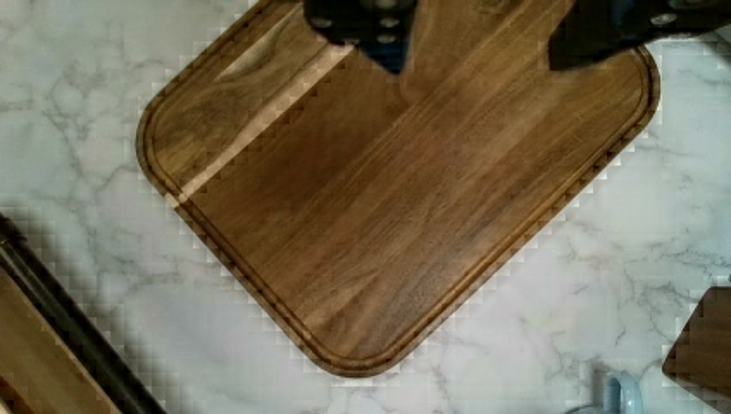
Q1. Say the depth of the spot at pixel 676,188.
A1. Looks like 455 mm.

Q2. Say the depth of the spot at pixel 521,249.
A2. Looks like 455 mm.

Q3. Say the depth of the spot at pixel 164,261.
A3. Looks like 464 mm.

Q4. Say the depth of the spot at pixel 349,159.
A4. Looks like 455 mm.

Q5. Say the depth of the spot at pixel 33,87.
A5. Looks like 489 mm.

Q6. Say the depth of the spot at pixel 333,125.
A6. Looks like 459 mm.

